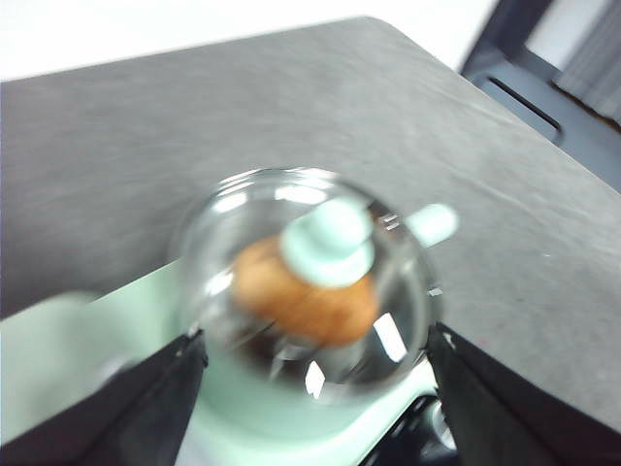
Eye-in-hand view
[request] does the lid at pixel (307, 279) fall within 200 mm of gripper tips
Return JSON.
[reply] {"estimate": true}
